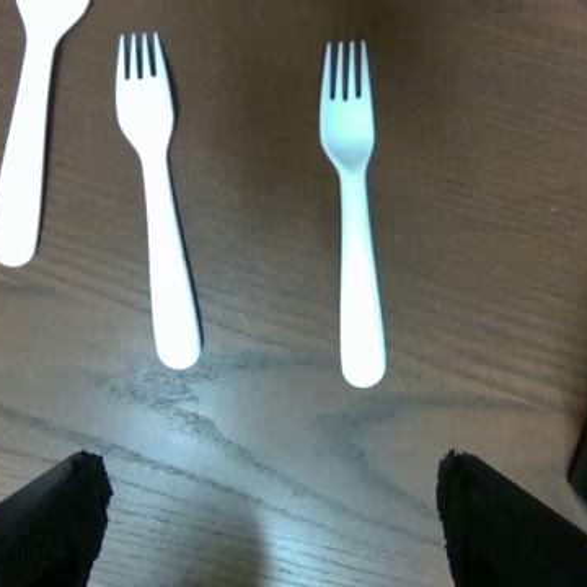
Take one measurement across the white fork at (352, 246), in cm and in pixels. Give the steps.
Real span ≈ 16.5 cm
Opposite edges: (342, 43), (360, 386)
Span in pixels = √((360 - 342)² + (386 - 43)²) = 343 px
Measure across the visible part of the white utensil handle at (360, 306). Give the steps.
Real span ≈ 10.5 cm
Opposite edges: (353, 174), (365, 386)
Span in pixels = √((365 - 353)² + (386 - 174)²) = 212 px
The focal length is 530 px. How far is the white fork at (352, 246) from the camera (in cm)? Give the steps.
Depth = focal length · real span / span in pixels = 530 · 16.5 / 343 = 25.5 cm
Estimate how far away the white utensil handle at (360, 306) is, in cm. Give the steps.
Depth = focal length · real span / span in pixels = 530 · 10.5 / 212 = 26.2 cm
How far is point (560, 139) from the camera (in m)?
0.254
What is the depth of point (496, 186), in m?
0.257
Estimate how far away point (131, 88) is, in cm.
23.9
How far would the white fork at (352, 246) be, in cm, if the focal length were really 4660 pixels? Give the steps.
Depth = focal length · real span / span in pixels = 4660 · 16.5 / 343 = 224.2 cm
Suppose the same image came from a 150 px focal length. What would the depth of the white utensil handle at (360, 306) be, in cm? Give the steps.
Depth = focal length · real span / span in pixels = 150 · 10.5 / 212 = 7.4 cm
